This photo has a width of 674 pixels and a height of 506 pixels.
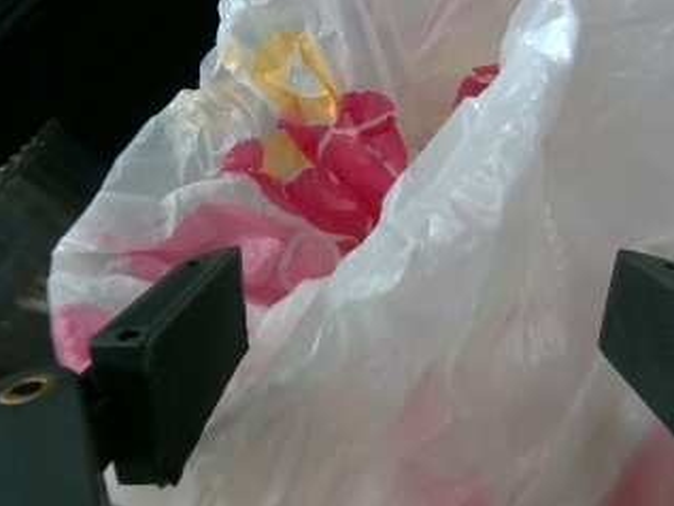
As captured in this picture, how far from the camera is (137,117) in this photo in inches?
44.43

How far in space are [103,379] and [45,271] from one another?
0.912ft

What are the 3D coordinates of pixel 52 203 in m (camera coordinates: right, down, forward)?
(-0.168, -0.030, 0.289)

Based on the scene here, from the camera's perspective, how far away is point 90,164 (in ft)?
0.911

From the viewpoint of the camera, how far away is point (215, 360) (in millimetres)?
90

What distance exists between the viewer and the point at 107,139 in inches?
43.86

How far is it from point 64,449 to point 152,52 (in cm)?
119.7

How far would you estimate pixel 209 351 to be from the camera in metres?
0.087

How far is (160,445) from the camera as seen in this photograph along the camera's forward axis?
0.072 metres

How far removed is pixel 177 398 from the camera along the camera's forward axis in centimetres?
7.6

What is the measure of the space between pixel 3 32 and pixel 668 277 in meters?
1.179

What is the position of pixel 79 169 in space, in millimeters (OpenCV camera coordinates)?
(-147, -48, 277)

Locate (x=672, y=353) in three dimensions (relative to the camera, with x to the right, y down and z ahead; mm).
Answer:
(58, 17, 75)

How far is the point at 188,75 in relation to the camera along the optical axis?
114.6cm

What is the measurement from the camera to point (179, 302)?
78 millimetres
